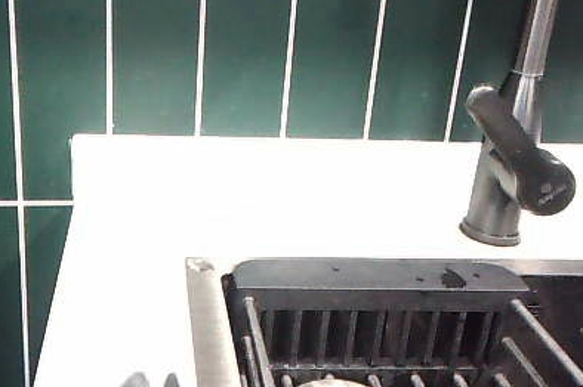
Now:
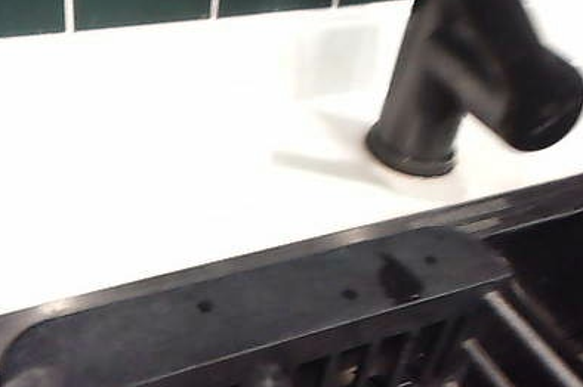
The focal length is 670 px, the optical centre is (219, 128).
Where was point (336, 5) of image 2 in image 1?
[447, 141]
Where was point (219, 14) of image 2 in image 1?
[369, 138]
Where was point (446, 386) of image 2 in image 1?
[495, 375]
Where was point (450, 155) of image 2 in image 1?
[514, 235]
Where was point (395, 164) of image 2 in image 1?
[477, 237]
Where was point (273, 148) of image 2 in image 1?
[396, 220]
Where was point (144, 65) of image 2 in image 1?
[321, 162]
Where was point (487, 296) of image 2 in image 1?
[513, 301]
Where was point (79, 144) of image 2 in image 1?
[279, 203]
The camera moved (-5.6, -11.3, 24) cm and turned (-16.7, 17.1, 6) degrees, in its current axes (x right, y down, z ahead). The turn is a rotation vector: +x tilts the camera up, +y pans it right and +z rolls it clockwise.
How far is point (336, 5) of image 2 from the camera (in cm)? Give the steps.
Match in image 1: (447, 141)
Lens distortion: small
With the camera's turn undone = (447, 141) rotated by (16.7, -17.1, -6) degrees = (232, -69)
Disparity in x = 232 - 336 = -104 px
Pixels from centre = 232 - 219 = 13 px
Depth = (focal length * move right - pixels from centre * move ahead) / disparity = (670 * (-5.6) - 13 * 24) / (-104) = (-3752 - 312) / (-104) = -4064 / (-104) = 39.1 cm
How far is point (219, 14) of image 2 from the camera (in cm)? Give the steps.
Match in image 1: (369, 138)
Lens distortion: small
With the camera's turn undone = (369, 138) rotated by (16.7, -17.1, -6) degrees = (157, -67)
Disparity in y = -67 - 14 = -81 px
Pixels from centre = -67 - 128 = -195 px
Depth = (focal length * move down - pixels from centre * move ahead) / disparity = (670 * (-11.3) - (-195) * 24) / (-81) = (-7571 - (-4680)) / (-81) = -2891 / (-81) = 35.7 cm
